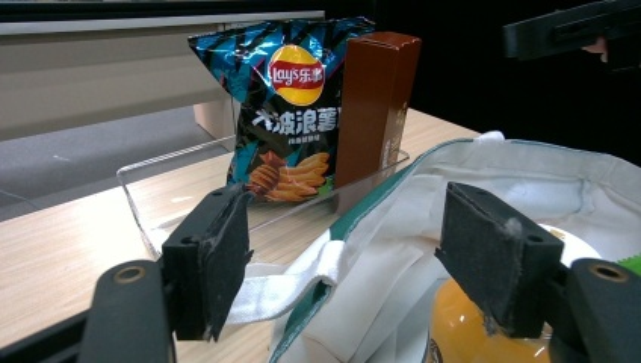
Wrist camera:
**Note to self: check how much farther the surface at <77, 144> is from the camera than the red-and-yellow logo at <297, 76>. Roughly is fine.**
60 inches.

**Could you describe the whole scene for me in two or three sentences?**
On a light wooden tabletop, a clear tray holds a dark blue and black Lay's chip bag next to a tall brown box. In front of it is an open white bag with green trim, with something orange-yellow inside. Black gripper fingers reach in from the bottom of the view, and the background at the upper right is dark.

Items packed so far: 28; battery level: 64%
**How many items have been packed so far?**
28 items

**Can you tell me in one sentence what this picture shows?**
A black gripper is held over an open white fabric bag on a wooden table, with a bag of Lay's chips and a brown box standing in a clear tray behind it.

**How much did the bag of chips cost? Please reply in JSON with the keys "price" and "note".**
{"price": null, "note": "The photo doesn't show what the chips cost, so I can't tell."}

